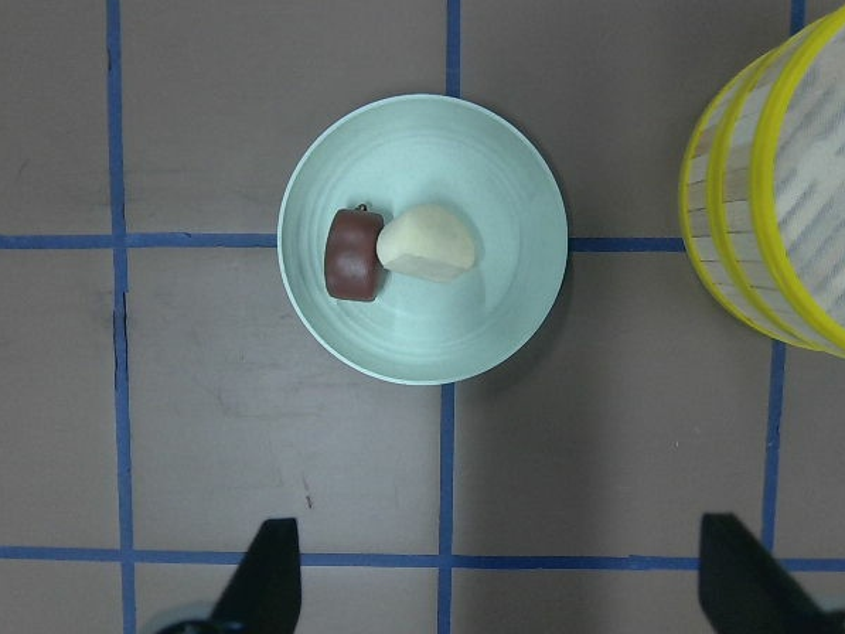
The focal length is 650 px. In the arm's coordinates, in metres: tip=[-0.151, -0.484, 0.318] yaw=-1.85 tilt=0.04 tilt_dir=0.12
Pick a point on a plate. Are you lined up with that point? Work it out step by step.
Plate: pixel (401, 153)
Where the gripper would land: (468, 346)
Offset right in the picture ≈ -0.048 m
Offset up in the picture ≈ 0.139 m
Picture right, in the arm's axes = (cos(yaw), sin(yaw)) = (cos(-1.85), sin(-1.85)) = (-0.276, -0.961)
Picture up, in the arm's axes = (-sin(yaw), cos(yaw)) = (0.961, -0.276)
Move = offset right × picture right + offset up × picture up = -0.048 × (-0.276, -0.961) + 0.139 × (0.961, -0.276) = (0.147, 0.008) m
Target = tip + move = (-0.151, -0.484) + (0.147, 0.008) = (-0.004, -0.476) m
Length of the move = √(0.147² + 0.008²) = 0.147 m
Lined up (within 0.02 m)? 0.147 ≥ 0.02, so no
